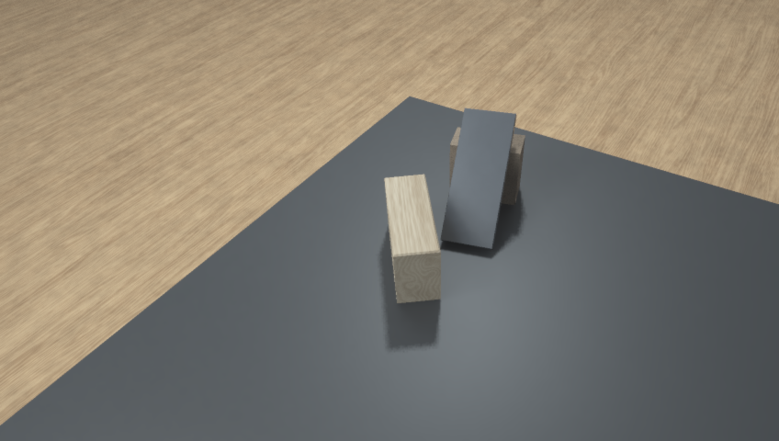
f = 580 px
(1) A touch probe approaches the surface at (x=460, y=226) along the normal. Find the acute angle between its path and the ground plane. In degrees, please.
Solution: 47
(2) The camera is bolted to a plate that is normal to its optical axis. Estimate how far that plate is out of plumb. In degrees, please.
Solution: 42
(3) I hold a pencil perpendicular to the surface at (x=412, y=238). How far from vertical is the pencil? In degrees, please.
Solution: 0
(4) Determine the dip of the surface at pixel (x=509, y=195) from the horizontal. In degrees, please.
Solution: 90
